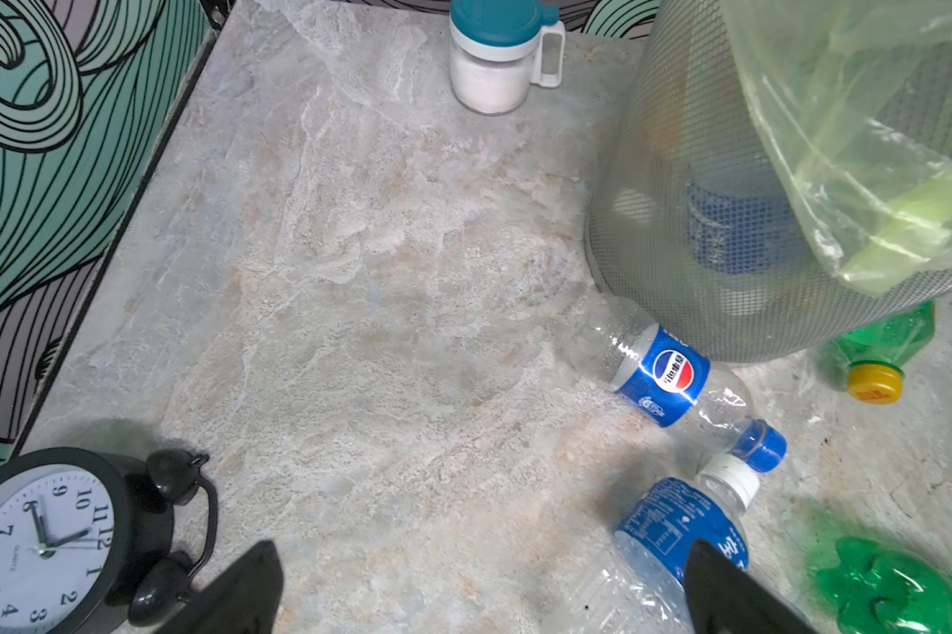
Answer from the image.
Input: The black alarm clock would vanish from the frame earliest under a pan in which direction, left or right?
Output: right
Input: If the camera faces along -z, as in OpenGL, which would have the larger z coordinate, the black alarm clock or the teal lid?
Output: the black alarm clock
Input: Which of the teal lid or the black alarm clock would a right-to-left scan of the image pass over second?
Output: the black alarm clock
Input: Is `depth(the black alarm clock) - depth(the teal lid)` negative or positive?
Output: negative
